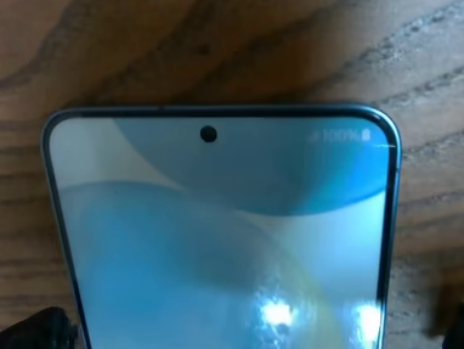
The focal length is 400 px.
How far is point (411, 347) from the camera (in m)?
0.103
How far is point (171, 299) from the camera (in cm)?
9.8
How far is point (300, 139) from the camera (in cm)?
8.2
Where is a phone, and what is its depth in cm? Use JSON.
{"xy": [227, 263], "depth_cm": 9.3}
